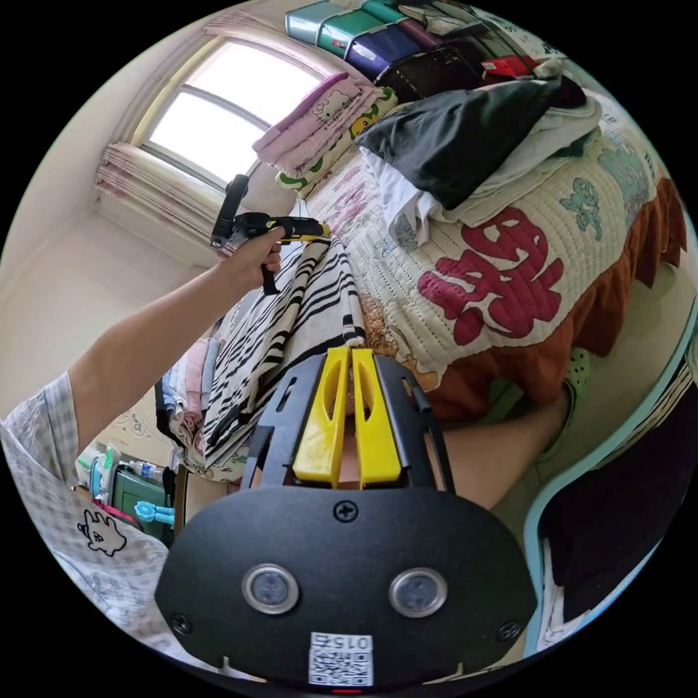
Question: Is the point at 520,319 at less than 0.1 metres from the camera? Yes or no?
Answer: no

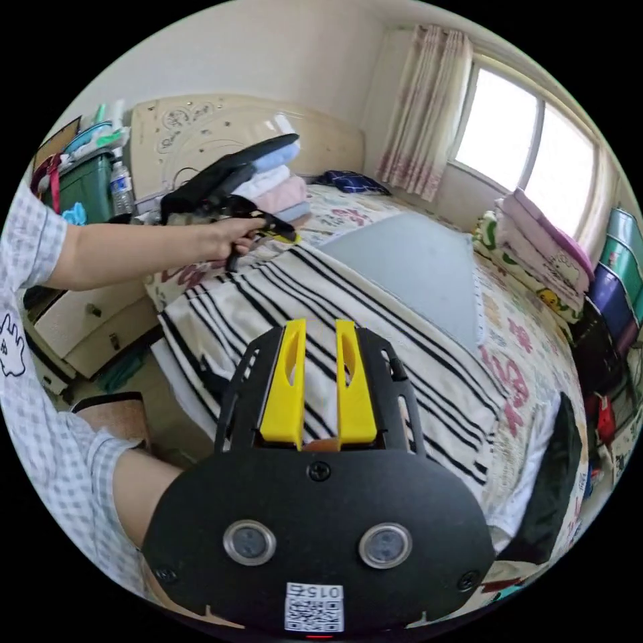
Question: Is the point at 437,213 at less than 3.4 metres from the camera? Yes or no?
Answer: yes

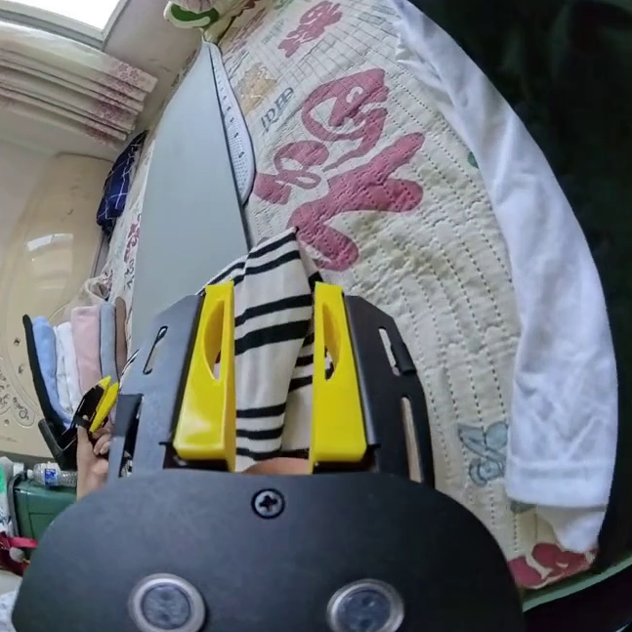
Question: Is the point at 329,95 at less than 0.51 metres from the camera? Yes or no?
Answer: yes

